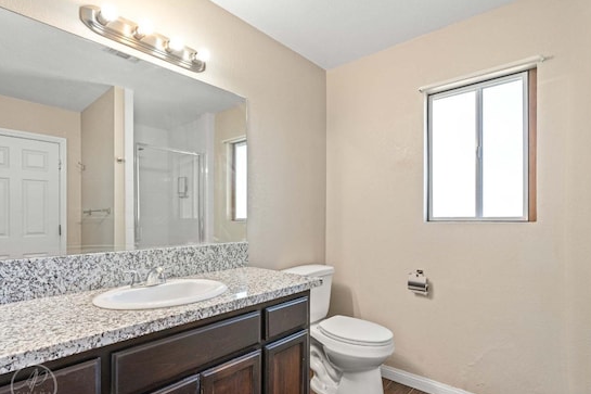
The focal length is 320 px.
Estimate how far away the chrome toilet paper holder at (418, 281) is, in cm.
216.6
